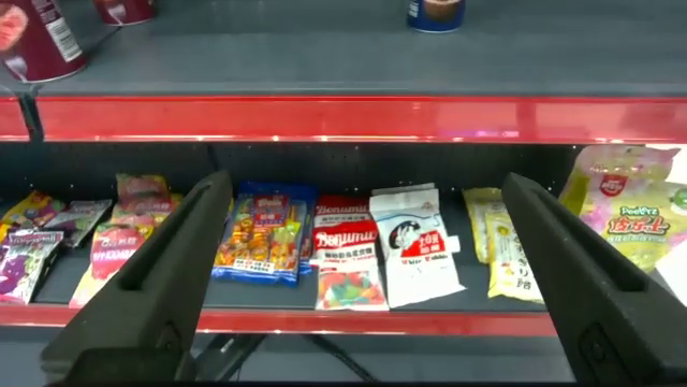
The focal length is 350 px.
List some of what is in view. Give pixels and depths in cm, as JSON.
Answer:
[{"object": "shelf", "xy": [344, 118], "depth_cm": 31.3}]

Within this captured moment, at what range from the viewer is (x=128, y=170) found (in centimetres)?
77.8

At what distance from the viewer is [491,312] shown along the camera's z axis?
598mm

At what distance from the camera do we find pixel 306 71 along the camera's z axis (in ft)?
1.109

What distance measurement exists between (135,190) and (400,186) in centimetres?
58.7

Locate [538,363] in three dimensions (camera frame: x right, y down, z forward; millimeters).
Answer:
(509, 425, 914)

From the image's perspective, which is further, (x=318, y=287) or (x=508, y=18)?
(x=318, y=287)

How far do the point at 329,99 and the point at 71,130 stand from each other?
24.3cm

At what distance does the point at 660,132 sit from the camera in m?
0.308

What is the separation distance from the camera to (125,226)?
0.692 m

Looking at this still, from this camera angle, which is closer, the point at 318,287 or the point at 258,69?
the point at 258,69

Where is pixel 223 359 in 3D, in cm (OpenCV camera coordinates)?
(-30.1, 40.0, 88.5)

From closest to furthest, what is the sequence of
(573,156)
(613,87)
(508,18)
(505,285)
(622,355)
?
1. (622,355)
2. (613,87)
3. (508,18)
4. (505,285)
5. (573,156)

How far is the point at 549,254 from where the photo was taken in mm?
97

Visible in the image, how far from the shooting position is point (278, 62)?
354mm

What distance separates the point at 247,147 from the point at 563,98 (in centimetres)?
56.3

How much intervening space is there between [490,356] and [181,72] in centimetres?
96.3

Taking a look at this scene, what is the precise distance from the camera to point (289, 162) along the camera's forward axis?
0.733m
